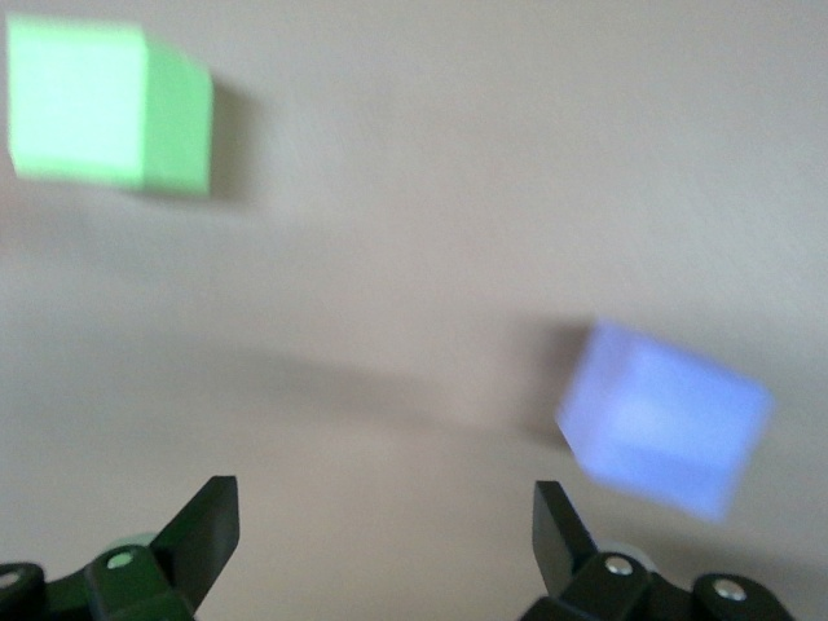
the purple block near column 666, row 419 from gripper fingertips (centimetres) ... 12.4
